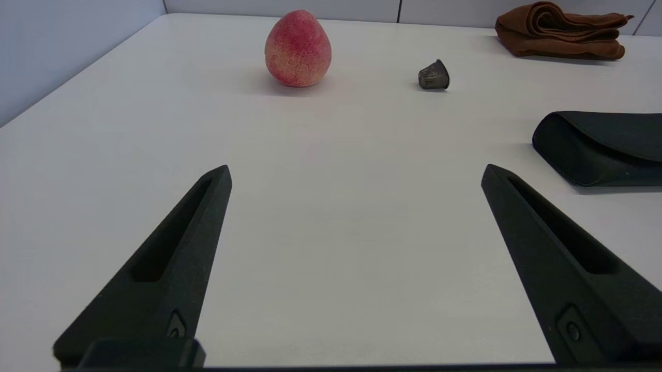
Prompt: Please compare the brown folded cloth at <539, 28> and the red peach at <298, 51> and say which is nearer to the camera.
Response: It's the red peach.

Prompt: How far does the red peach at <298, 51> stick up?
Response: It stands 2.9 in high.

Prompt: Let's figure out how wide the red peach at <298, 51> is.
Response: I'd say 2.9 in.

